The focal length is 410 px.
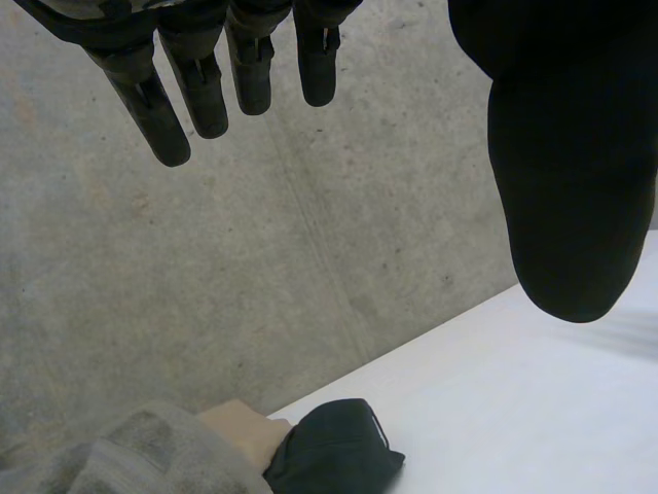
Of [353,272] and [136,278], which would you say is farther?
[353,272]

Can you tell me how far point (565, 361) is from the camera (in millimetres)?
493

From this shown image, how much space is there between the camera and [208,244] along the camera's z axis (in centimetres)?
67.0

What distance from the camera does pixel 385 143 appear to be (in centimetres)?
76.2

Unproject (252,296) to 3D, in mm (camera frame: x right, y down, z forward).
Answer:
(-132, 79, 689)

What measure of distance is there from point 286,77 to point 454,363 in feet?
1.819

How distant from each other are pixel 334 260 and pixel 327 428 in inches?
14.74

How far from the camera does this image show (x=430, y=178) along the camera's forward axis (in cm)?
78.8

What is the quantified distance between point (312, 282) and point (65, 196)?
16.22 inches

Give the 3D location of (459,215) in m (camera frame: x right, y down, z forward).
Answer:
(0.258, -0.070, 0.805)

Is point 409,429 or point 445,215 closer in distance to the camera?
point 409,429

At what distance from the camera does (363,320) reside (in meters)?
0.746

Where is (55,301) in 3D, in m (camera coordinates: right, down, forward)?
(-0.417, 0.077, 0.606)

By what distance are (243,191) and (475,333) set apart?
0.461 metres

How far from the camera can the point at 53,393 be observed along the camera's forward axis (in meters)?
0.605

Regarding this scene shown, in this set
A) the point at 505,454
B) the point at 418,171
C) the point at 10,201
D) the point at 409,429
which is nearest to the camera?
the point at 505,454

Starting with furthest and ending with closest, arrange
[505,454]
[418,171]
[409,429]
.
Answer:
[418,171] > [409,429] > [505,454]

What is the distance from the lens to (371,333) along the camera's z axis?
751 millimetres

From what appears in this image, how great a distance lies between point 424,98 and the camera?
787 mm

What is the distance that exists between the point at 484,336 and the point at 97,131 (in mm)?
696

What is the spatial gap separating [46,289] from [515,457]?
0.657m

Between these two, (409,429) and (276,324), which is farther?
(276,324)

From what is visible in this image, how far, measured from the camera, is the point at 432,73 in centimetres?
79.2
